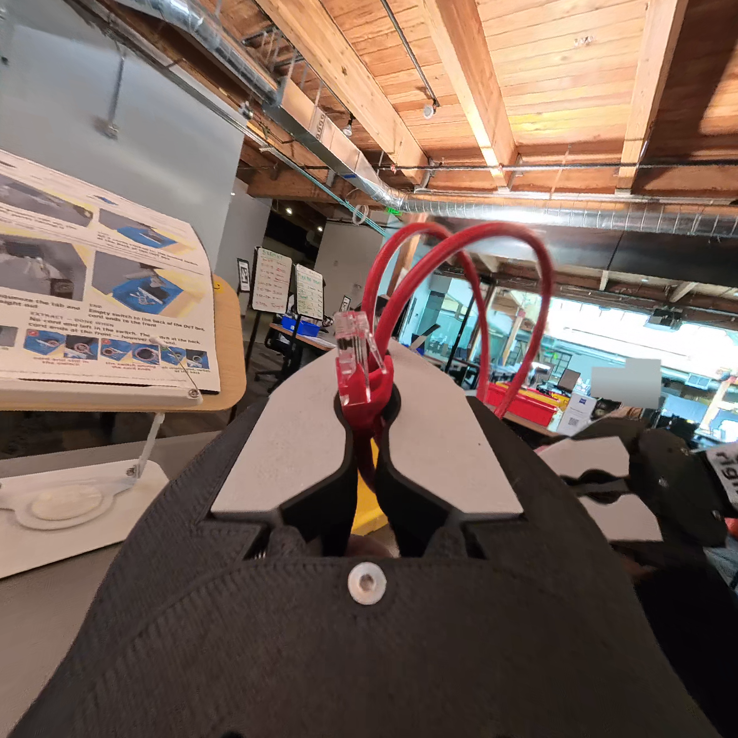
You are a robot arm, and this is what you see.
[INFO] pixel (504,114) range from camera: 3172 millimeters.
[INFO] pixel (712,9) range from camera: 1903 millimeters.
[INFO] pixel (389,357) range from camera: 106 millimeters.
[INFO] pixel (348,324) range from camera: 89 millimeters.
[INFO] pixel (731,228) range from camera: 2645 millimeters.
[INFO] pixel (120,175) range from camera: 3409 millimeters.
